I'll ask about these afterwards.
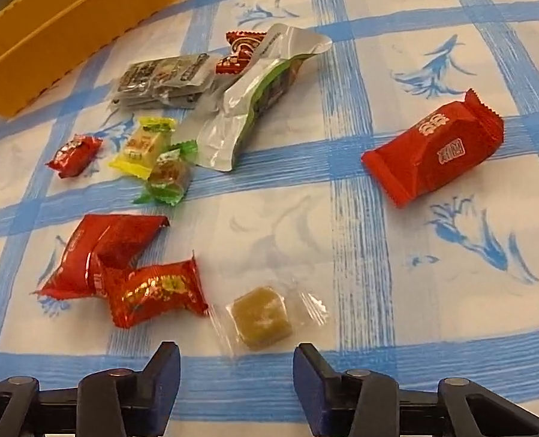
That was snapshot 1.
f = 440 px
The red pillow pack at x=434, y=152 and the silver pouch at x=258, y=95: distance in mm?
107 millimetres
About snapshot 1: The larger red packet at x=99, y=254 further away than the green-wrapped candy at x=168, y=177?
no
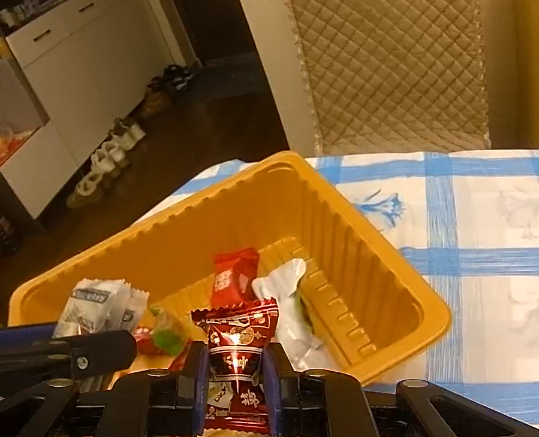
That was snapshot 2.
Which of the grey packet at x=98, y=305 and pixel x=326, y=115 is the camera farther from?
pixel x=326, y=115
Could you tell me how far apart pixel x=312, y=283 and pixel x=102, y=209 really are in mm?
1863 millimetres
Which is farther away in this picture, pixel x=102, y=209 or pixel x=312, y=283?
pixel x=102, y=209
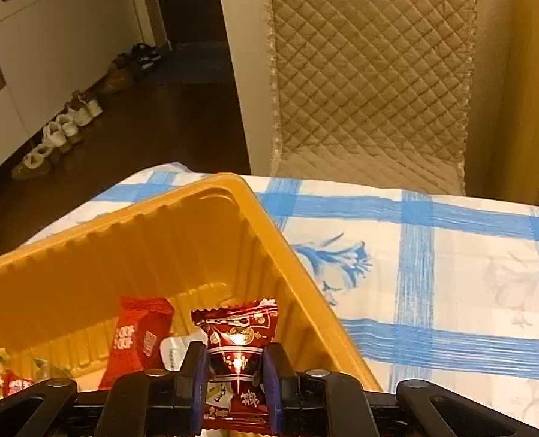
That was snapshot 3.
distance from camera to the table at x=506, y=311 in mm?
260 millimetres
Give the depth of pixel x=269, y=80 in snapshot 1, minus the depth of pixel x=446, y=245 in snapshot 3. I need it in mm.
-58 millimetres
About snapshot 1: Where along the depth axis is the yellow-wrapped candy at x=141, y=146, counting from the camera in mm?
267 millimetres
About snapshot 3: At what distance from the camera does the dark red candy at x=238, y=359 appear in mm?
138 millimetres
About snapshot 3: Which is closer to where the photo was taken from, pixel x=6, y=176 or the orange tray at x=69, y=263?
the orange tray at x=69, y=263
